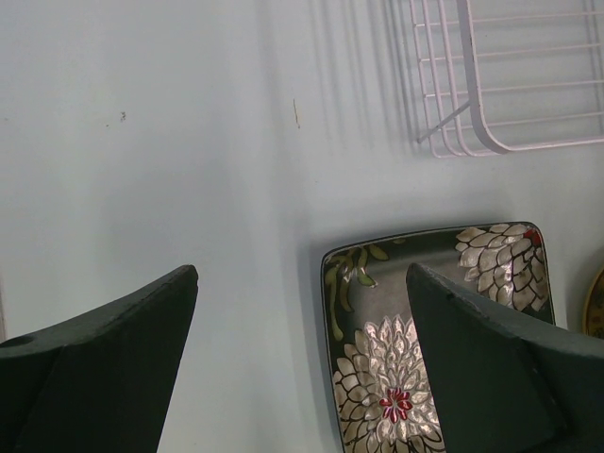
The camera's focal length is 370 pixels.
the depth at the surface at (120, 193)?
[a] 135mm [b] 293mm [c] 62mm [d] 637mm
[b]
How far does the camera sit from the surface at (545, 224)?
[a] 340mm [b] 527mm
[a]
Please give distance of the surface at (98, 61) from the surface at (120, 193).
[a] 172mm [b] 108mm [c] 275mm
[b]
